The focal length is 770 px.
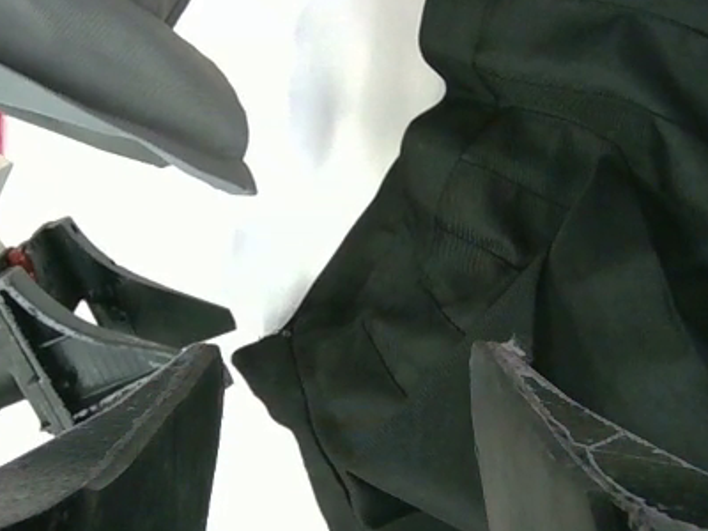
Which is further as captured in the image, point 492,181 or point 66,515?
point 492,181

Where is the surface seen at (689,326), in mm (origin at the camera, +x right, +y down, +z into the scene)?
(134, 24, 304)

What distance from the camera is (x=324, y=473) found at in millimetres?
404

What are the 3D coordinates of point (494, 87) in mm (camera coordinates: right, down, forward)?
(69, -88, 377)

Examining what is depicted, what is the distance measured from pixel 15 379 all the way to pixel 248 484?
7.67 inches

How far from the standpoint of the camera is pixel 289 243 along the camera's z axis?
0.510 meters

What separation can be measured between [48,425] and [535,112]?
11.13 inches

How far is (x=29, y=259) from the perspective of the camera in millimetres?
417

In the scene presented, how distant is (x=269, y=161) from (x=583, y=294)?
0.892ft

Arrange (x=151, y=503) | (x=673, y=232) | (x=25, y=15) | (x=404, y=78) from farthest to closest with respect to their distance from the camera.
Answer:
(x=404, y=78), (x=673, y=232), (x=25, y=15), (x=151, y=503)

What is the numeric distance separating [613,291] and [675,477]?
0.237m

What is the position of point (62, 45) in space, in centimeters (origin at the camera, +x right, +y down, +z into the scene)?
(-11.7, -8.9, 30.8)

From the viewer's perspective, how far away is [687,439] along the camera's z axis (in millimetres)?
284

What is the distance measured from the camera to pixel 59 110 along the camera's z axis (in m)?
0.309

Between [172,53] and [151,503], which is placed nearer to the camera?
[151,503]

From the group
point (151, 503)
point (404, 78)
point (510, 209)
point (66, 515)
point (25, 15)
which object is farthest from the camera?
point (404, 78)

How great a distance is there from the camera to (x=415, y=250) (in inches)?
16.74

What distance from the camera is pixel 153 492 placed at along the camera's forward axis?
0.314 feet

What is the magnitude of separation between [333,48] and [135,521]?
0.444 m

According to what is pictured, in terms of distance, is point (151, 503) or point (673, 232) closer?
point (151, 503)

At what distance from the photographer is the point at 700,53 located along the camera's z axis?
1.057 ft

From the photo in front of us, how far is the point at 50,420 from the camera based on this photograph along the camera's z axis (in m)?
0.368

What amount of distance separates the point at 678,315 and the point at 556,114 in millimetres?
116
